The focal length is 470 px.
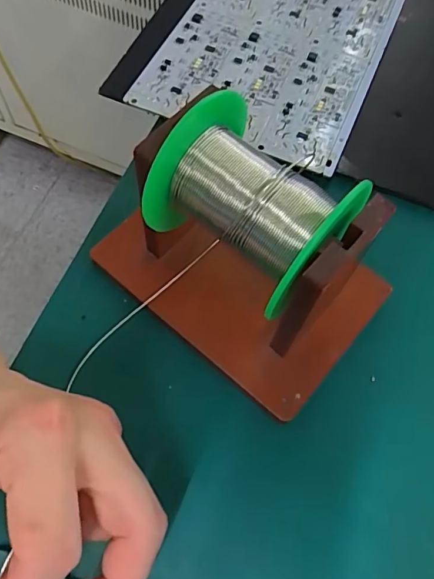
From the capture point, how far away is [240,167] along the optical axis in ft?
0.647

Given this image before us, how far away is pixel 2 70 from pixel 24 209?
1.077 ft

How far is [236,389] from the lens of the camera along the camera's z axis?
0.236 m

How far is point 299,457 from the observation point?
234mm

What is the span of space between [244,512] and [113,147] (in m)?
0.921

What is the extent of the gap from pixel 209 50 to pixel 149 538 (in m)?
0.286

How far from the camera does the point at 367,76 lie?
313 mm

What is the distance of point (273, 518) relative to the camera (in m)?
0.225

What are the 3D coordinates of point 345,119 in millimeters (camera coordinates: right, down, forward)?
(79, -104, 289)

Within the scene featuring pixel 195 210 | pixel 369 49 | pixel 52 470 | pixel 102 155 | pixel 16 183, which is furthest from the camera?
pixel 16 183

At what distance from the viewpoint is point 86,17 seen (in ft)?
2.473

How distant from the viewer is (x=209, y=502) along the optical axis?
222 mm

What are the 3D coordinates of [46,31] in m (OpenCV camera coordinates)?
(-0.289, -0.438, 0.808)

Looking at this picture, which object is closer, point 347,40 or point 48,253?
point 347,40

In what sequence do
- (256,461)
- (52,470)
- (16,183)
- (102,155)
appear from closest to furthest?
(52,470) < (256,461) < (102,155) < (16,183)

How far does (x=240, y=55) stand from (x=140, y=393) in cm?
22.9

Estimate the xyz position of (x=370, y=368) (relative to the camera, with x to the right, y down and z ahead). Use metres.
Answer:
(0.082, 0.042, 0.249)

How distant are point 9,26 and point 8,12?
2.5 centimetres

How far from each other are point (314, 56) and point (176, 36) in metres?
0.093

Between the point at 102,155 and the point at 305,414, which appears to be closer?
the point at 305,414

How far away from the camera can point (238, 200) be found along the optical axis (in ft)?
0.641

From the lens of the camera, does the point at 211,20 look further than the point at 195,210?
Yes

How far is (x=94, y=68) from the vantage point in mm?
832
